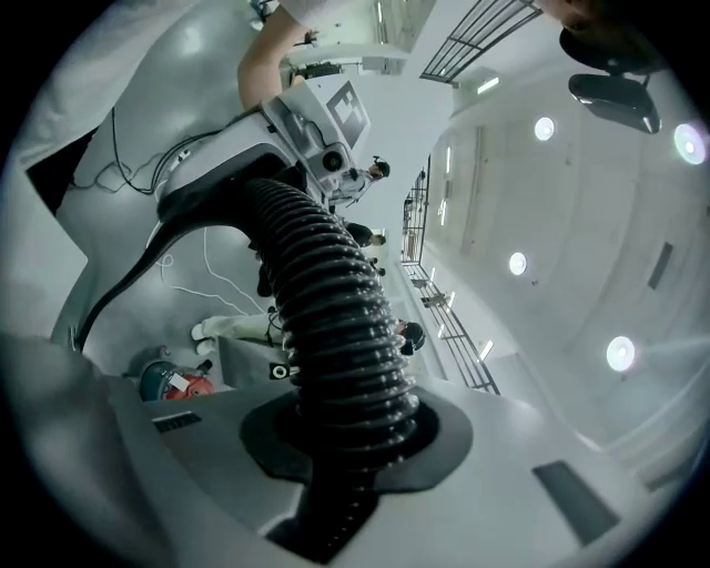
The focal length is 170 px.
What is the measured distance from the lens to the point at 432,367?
291.2 centimetres

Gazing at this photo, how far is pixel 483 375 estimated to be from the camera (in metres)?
2.750

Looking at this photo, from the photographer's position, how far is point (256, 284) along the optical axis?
1.805m

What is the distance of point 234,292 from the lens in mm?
1416

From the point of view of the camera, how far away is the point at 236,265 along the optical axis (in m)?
1.458

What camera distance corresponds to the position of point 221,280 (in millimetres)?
1240

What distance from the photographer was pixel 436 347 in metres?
3.216
